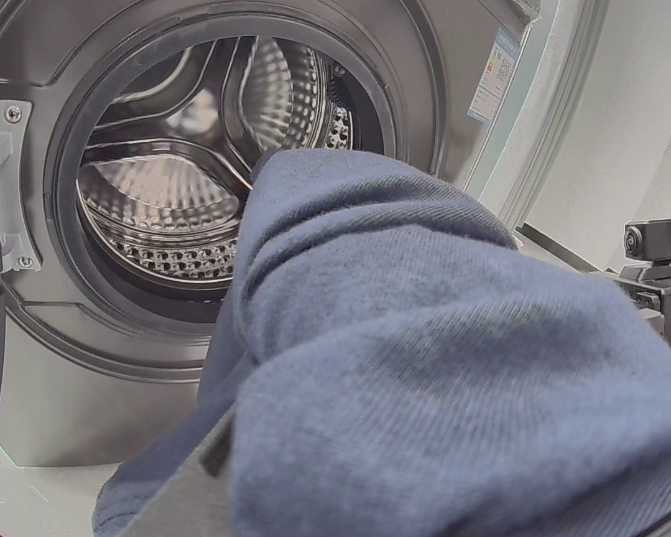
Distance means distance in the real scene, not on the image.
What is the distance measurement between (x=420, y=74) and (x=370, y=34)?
0.248ft

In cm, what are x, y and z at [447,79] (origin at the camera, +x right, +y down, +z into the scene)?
(12.2, -19.3, 29.4)

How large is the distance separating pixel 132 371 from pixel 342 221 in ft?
1.115

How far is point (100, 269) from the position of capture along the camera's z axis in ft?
0.891

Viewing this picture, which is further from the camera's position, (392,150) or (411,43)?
(392,150)

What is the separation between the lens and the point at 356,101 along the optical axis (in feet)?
0.886

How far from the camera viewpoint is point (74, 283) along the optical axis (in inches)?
8.91

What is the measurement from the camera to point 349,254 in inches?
3.59

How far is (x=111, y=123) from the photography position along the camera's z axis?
0.390 metres

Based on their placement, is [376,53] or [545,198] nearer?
[376,53]

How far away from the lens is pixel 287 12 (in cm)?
18.3

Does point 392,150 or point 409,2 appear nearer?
point 409,2

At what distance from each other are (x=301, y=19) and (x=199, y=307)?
324mm

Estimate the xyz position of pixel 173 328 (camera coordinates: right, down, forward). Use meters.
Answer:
(-0.164, 0.067, 0.317)

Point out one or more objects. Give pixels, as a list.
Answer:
- blue garment (441, 382)

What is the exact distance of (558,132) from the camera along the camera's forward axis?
6.002ft

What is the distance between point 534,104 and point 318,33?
1938 millimetres

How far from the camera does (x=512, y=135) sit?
167.4cm
